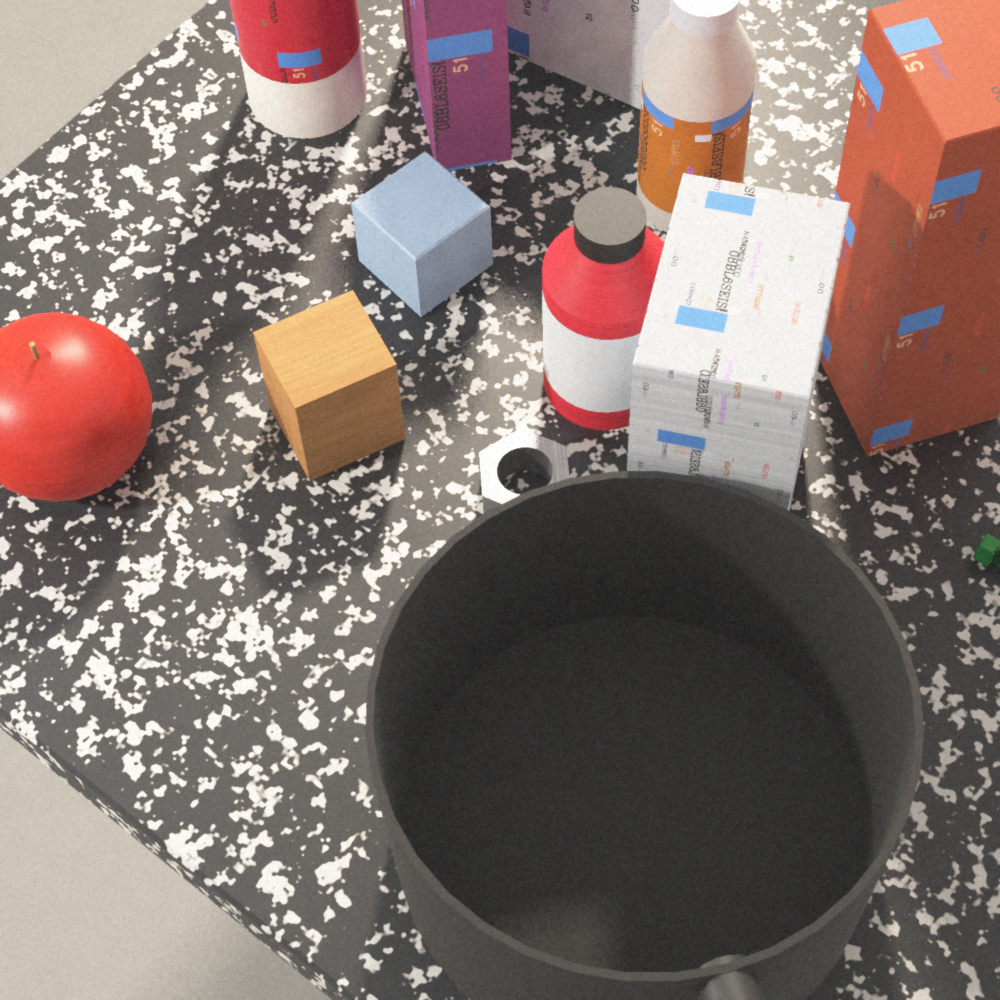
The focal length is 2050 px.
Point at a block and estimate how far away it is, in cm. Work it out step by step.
Pixel: (331, 384)
Edge pixels: (300, 312), (364, 456)
Apparent size = √((364 - 300)² + (456 - 312)²) = 158 px
True size ≈ 7.4 cm
Depth = focal length × true size / apparent size = 2050 × 7.4 / 158 = 96.0 cm
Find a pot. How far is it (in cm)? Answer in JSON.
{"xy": [641, 744], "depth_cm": 85.1}
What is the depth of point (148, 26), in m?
1.98
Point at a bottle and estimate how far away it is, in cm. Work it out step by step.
Pixel: (694, 102)
Edge pixels: (641, 112), (749, 118)
Apparent size = √((749 - 641)² + (118 - 112)²) = 108 px
True size ≈ 4.9 cm
Depth = focal length × true size / apparent size = 2050 × 4.9 / 108 = 93.0 cm
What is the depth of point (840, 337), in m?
0.91
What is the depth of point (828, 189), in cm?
100.0
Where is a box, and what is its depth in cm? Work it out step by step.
Pixel: (735, 335)
Edge pixels: (703, 477), (760, 187)
Apparent size = √((760 - 703)² + (477 - 187)²) = 296 px
True size ≈ 11.3 cm
Depth = focal length × true size / apparent size = 2050 × 11.3 / 296 = 78.3 cm
